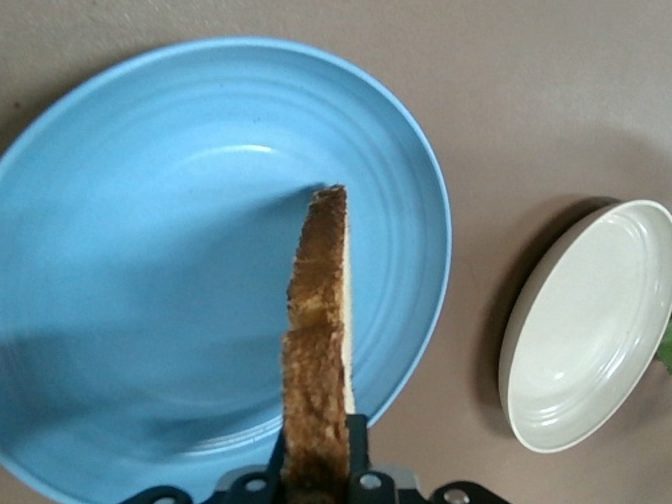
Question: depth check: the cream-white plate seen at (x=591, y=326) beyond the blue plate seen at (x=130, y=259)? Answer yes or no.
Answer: yes

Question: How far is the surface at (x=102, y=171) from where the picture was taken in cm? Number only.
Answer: 18.1

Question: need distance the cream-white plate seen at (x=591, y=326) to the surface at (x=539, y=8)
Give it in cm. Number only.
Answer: 25.1

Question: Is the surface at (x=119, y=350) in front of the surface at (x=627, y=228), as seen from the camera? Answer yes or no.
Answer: yes

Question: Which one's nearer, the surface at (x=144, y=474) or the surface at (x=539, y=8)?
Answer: surface at (x=144, y=474)

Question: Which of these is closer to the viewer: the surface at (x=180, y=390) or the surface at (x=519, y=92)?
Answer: surface at (x=180, y=390)

